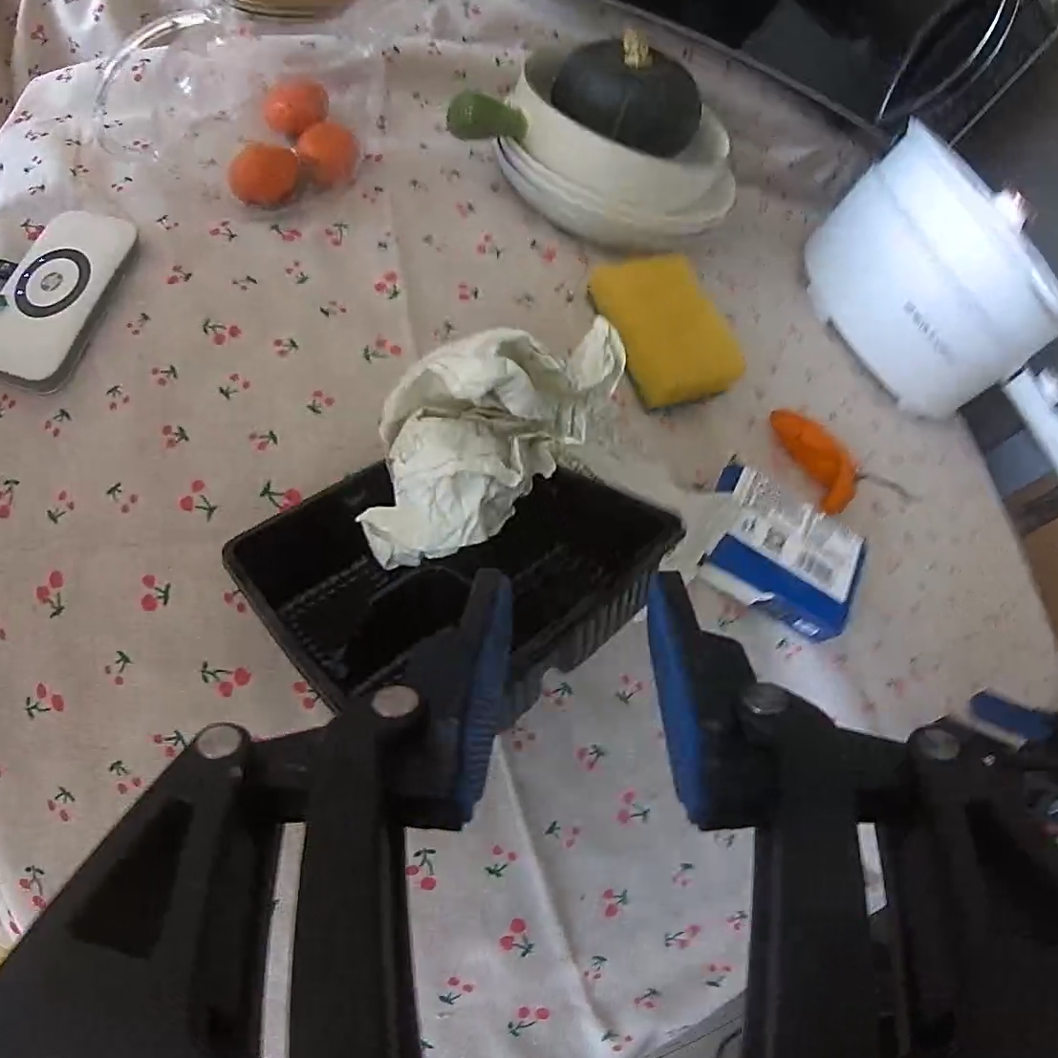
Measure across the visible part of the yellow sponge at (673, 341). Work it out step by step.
Actual size ≈ 9.3 cm
Opposite edges: (633, 257), (703, 401)
Apparent size = sqrt((703 - 633)^2 + (401 - 257)^2) = 160 px
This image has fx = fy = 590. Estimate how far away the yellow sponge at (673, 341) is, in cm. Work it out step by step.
Distance = focal length * actual size / apparent size = 590 * 9.3 / 160 = 34.3 cm
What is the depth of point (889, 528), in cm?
36.5
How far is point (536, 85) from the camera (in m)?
0.329
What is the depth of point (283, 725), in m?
0.171
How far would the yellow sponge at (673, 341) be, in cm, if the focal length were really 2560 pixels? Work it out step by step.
Distance = focal length * actual size / apparent size = 2560 * 9.3 / 160 = 148.8 cm
